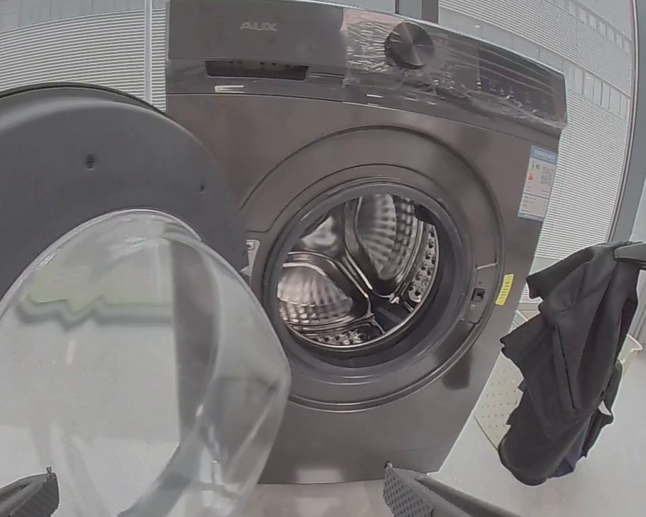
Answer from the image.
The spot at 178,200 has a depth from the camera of 25.7cm.
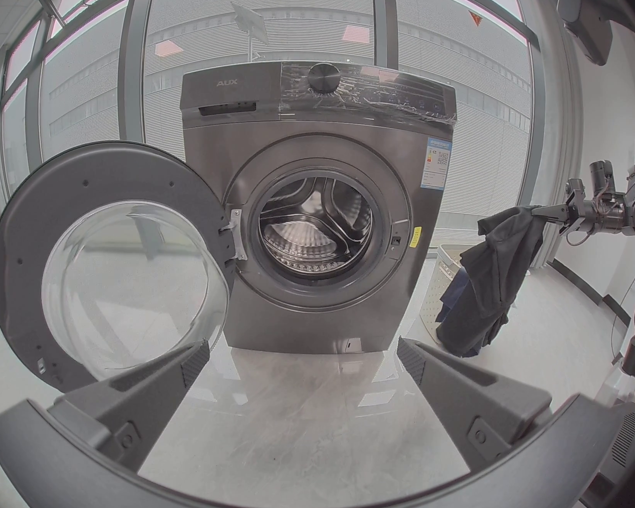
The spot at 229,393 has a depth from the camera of 51.5cm.
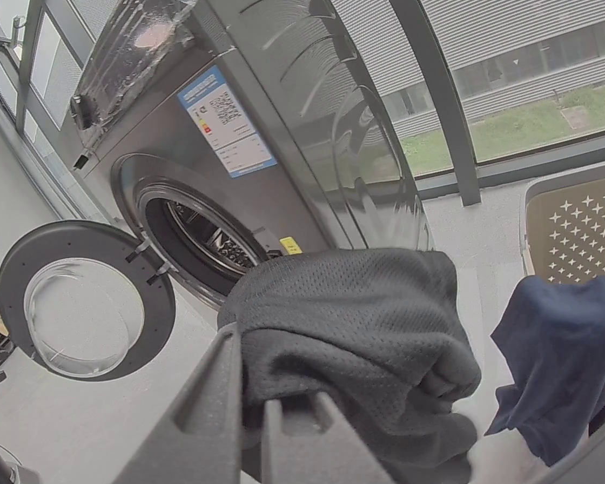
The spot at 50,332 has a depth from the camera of 51.5cm.
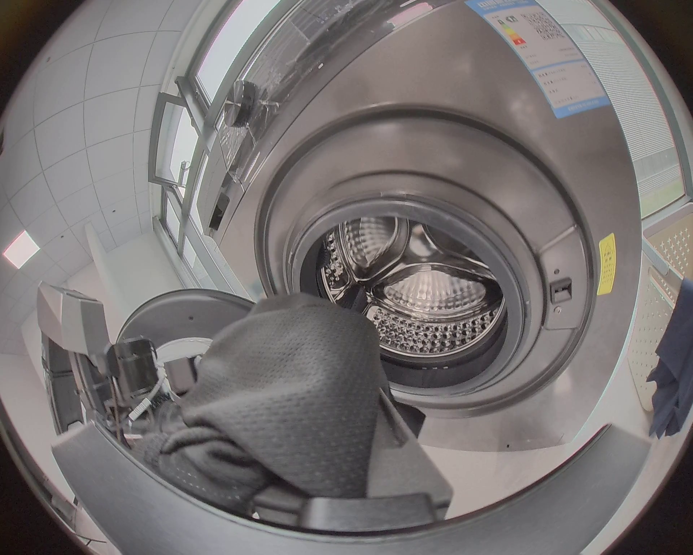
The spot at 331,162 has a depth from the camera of 16.1cm.
